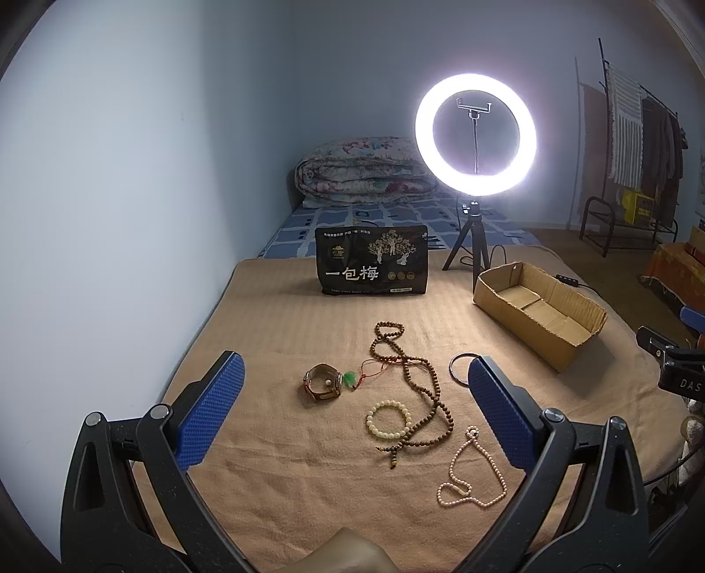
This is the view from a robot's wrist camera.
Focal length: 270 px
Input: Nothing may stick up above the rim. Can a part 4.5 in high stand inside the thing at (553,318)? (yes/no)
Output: No
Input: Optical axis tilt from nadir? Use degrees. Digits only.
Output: 59
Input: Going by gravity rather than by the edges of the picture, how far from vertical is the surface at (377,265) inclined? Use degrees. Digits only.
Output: 16
